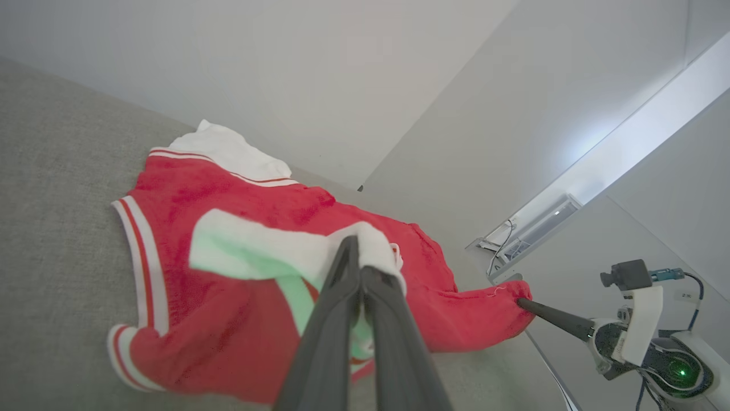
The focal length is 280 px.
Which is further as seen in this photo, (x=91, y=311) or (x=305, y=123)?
(x=305, y=123)

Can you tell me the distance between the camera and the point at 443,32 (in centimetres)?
58.2

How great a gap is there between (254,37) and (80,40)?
228 mm

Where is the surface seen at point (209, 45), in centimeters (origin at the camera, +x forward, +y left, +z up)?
(42.2, 23.8, 23.3)

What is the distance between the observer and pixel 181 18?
384mm

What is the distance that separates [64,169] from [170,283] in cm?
11.7

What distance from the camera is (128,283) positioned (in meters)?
0.17

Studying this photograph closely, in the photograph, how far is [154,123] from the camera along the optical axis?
0.28 m

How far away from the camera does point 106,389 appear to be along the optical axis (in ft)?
0.42

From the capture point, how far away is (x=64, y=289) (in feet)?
0.47

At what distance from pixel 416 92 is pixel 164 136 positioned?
0.54 m

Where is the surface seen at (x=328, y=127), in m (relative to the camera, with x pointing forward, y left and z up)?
(0.628, 0.079, 0.158)

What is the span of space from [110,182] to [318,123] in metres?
0.44

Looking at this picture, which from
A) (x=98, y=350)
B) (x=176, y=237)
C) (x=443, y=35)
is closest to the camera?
(x=98, y=350)

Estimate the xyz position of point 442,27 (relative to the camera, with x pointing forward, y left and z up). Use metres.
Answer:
(0.574, -0.164, 0.354)

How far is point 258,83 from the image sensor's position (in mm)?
493

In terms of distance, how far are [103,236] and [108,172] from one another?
0.06 m

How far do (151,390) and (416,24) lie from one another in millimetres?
635

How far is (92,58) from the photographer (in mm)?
368

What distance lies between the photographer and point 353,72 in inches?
22.02

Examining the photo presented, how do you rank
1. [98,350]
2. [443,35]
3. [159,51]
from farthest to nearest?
[443,35] > [159,51] > [98,350]
